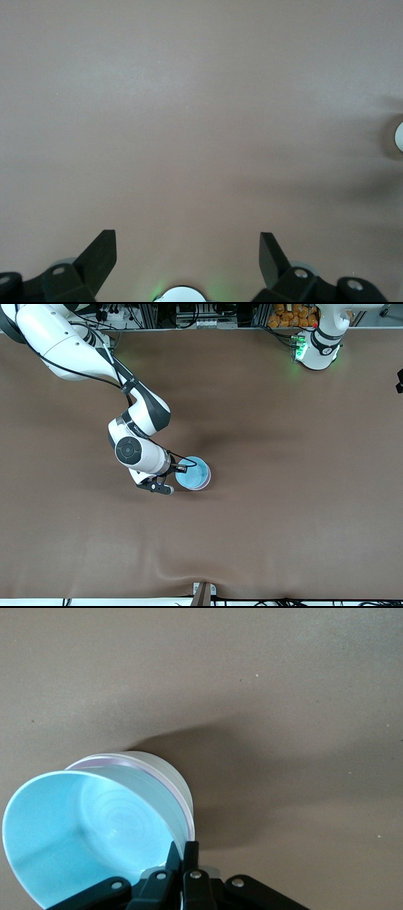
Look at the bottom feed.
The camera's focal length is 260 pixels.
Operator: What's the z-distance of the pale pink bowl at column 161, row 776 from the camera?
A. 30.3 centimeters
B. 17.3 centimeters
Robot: B
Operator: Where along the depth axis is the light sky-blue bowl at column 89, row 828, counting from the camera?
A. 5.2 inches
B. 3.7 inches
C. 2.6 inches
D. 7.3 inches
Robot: D
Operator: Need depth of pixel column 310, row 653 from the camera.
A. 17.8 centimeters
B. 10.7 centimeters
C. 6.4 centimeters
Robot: A
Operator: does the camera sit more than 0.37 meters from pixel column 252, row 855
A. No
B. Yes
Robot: A
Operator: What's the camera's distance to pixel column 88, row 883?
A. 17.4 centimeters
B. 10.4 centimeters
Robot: A
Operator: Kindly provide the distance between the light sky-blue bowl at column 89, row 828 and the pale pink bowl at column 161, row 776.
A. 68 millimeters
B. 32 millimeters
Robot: A
